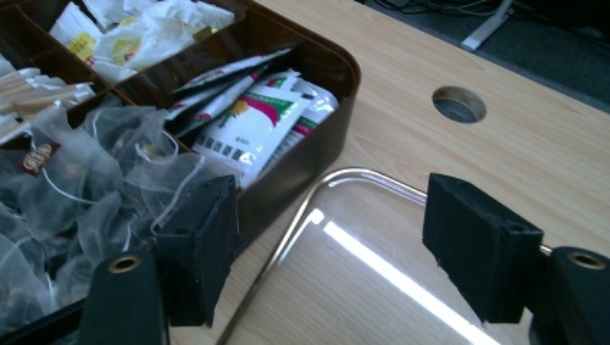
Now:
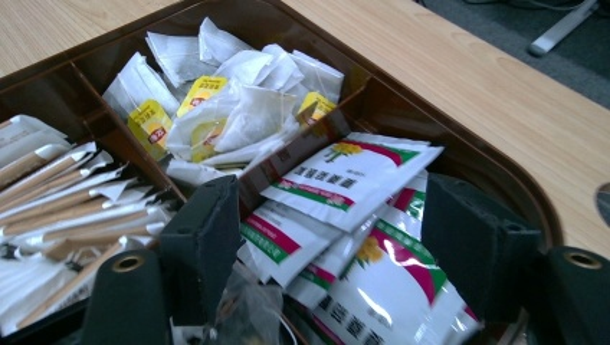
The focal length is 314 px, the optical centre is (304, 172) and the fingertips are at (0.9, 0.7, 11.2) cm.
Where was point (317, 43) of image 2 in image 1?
out of view
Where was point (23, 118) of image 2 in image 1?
out of view
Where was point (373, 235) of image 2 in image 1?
[243, 99]
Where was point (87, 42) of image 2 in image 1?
out of view
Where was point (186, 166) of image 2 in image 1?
[108, 64]
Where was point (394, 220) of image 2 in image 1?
[260, 91]
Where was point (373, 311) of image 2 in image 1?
[238, 138]
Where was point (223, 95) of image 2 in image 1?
[137, 22]
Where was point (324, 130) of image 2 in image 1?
[218, 48]
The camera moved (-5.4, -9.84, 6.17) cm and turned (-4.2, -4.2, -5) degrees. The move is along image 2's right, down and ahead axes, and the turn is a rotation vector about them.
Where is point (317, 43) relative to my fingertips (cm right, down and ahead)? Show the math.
Same point in image 1: out of view, so can't triangulate
Estimated depth ≈ 20.2 cm
Right of the camera = (x - centre x) × depth / focal length = (317 - 304) × 20.2 / 314 = 0.8 cm
Down from the camera = (y - centre y) × depth / focal length = (43 - 172) × 20.2 / 314 = -8.3 cm
From the fingertips = (right, down, depth) - fingertips = (0.8, -8.3, 20.2) - (0.9, 0.7, 11.2) = (-0.1, -9.0, 9.0) cm
Between the fingers? no
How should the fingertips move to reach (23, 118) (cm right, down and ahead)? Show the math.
Same point in image 1: out of view, so can't triangulate
Estimated depth ≈ 16.5 cm
Right of the camera = (x - centre x) × depth / focal length = (23 - 304) × 16.5 / 314 = -14.8 cm
Down from the camera = (y - centre y) × depth / focal length = (118 - 172) × 16.5 / 314 = -2.8 cm
From the fingertips = (right, down, depth) - fingertips = (-14.8, -2.8, 16.5) - (0.9, 0.7, 11.2) = (-15.7, -3.5, 5.3) cm
Between the fingers? no
